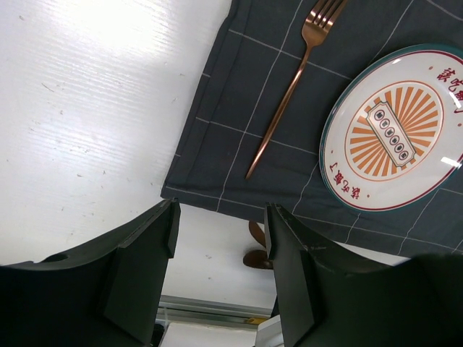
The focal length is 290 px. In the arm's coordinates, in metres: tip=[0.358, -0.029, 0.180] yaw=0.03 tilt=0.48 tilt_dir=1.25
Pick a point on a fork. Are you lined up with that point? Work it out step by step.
Fork: pixel (289, 87)
Going straight down, the gripper lands at: (199, 127)
Gap right in the picture ≈ 0.093 m
Gap up in the picture ≈ 0.039 m
Picture right, in the arm's axes = (cos(yaw), sin(yaw)) = (cos(0.03), sin(0.03)) = (1.000, 0.030)
Picture up, in the arm's axes = (-sin(yaw), cos(yaw)) = (-0.030, 1.000)
Move = gap right · picture right + gap up · picture up = 0.093 · (1.000, 0.030) + 0.039 · (-0.030, 1.000) = (0.092, 0.042) m
Goal = tip + move = (0.358, -0.029) + (0.092, 0.042) = (0.450, 0.013) m
Length of the move = √(0.092² + 0.042²) = 0.101 m
Lined up (within 0.02 m)? 0.101 ≥ 0.02, so no
